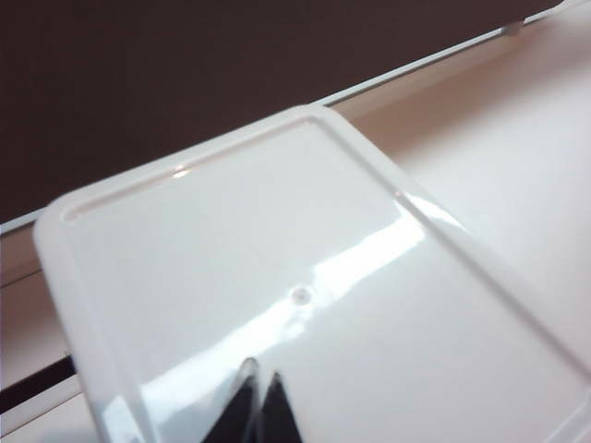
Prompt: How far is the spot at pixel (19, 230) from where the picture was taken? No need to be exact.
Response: 33 centimetres

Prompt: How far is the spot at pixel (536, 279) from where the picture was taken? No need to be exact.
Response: 32 centimetres

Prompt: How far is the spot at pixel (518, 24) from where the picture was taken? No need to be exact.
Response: 54 centimetres

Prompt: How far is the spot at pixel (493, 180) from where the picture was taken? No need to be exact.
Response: 38 centimetres

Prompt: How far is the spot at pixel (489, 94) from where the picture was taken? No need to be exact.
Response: 46 centimetres

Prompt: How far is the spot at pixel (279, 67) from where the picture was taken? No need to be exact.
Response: 35 centimetres

